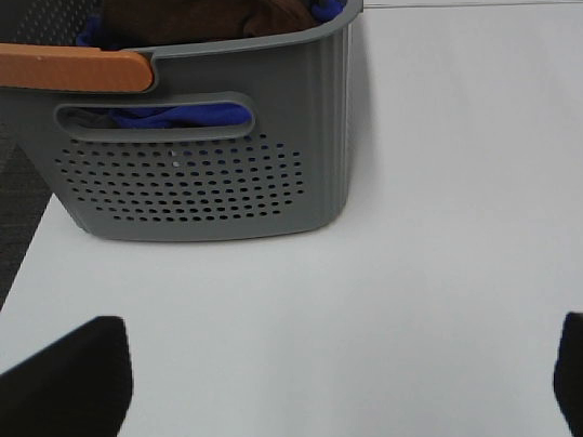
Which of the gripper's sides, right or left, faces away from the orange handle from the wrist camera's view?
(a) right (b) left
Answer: a
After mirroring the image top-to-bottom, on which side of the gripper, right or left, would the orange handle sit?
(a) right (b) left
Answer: b
